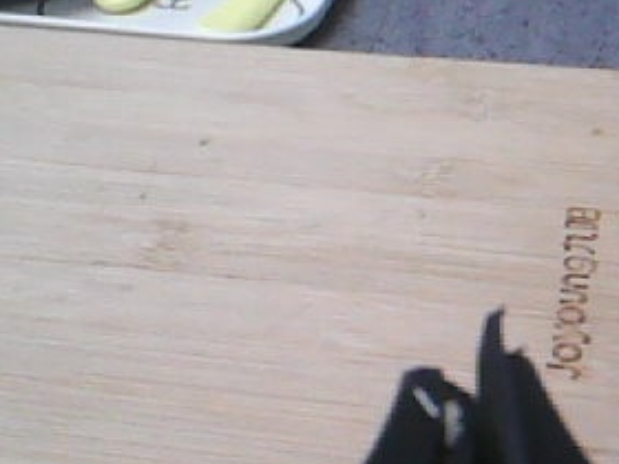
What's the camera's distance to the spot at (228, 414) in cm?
27.2
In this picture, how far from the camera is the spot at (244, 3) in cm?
46.8
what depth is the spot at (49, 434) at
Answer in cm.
27.3
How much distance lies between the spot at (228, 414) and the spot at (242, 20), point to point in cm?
22.4
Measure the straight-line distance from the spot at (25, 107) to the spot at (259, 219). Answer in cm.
11.1
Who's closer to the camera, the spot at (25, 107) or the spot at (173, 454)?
spot at (173, 454)
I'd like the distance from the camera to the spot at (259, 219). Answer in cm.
33.0
